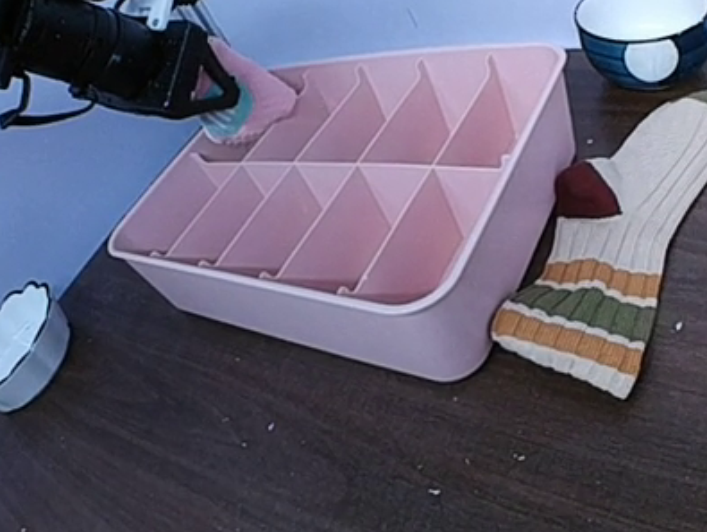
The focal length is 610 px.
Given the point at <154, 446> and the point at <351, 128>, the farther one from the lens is the point at <351, 128>.
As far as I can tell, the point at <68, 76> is 35 cm from the camera.
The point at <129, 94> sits 39 cm from the camera.
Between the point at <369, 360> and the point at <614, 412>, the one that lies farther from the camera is the point at <369, 360>.
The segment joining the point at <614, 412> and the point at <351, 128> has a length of 31 cm.
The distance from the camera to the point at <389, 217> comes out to 43 cm.
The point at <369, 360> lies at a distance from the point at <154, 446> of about 17 cm.
